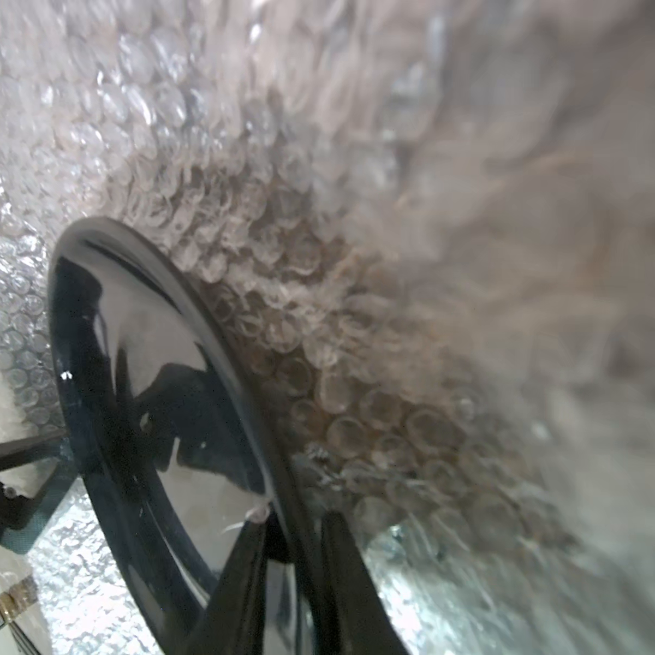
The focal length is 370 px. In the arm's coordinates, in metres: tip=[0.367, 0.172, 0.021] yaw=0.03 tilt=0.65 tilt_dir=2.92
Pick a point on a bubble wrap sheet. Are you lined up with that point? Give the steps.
Bubble wrap sheet: at (479, 210)
Where the gripper would land, going straight down: (295, 534)
Error right in the image ≈ 0.031 m
Error up in the image ≈ 0.076 m
Image right, in the arm's axes = (cos(yaw), sin(yaw)) = (cos(0.03), sin(0.03)) = (1.000, 0.030)
Image up, in the arm's axes = (-sin(yaw), cos(yaw)) = (-0.030, 1.000)
Move = error right * image right + error up * image up = 0.031 * (1.000, 0.030) + 0.076 * (-0.030, 1.000) = (0.029, 0.077) m
Goal = tip + move = (0.367, 0.172) + (0.029, 0.077) = (0.396, 0.249) m
Distance to move = sqrt(0.029^2 + 0.077^2) = 0.082 m
Lined up (within 0.02 m)? 0.082 >= 0.02, so no
